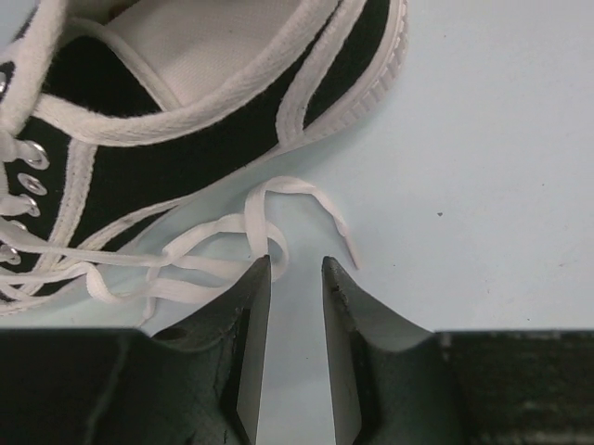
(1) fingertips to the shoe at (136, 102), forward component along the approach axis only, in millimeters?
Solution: 35 millimeters or so.
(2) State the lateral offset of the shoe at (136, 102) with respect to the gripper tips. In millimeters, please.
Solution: Probably 57 millimeters left.
